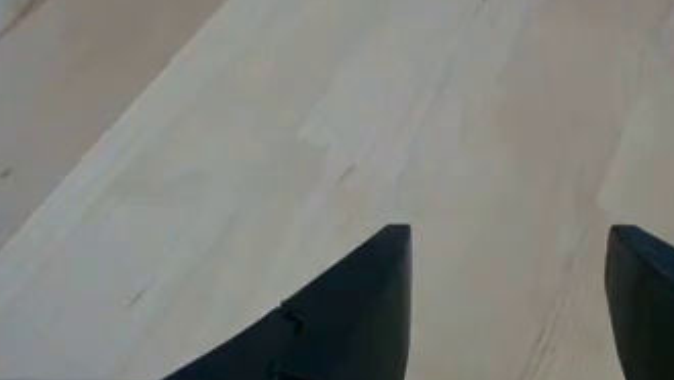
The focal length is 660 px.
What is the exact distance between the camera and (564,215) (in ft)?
0.66

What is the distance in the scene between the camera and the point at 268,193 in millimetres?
200

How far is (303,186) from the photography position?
0.20 m

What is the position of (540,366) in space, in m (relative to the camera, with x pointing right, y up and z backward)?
(0.057, -0.050, -0.184)

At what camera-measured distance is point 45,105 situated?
20.8 cm

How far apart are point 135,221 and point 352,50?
8.7cm

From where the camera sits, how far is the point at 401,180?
0.671 feet

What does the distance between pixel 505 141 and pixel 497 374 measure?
0.07 meters

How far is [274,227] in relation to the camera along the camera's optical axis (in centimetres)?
19.7

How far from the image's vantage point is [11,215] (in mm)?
194

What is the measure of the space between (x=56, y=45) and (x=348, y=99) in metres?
0.09

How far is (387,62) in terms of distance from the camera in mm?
221

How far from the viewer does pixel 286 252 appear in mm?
194

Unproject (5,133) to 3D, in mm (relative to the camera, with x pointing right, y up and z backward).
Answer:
(-94, 17, -204)

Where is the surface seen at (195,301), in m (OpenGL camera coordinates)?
(-0.037, -0.030, -0.187)

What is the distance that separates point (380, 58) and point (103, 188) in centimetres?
9.4

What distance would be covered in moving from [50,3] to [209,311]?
0.12 meters

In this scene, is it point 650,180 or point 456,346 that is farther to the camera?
point 650,180

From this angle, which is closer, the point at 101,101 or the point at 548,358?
the point at 548,358

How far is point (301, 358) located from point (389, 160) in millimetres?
145

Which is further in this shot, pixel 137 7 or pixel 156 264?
pixel 137 7
